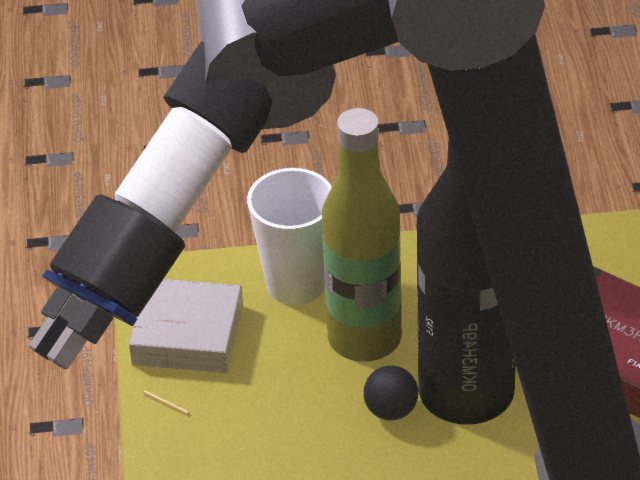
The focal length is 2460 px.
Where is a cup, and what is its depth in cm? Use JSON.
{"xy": [290, 232], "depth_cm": 193.4}
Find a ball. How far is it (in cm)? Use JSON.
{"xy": [390, 392], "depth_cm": 188.6}
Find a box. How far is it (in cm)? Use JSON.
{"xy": [188, 326], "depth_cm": 195.9}
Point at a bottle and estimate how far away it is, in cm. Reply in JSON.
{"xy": [458, 312], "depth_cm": 182.1}
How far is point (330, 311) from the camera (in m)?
1.94
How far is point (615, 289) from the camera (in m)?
1.96
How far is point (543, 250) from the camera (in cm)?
147.0
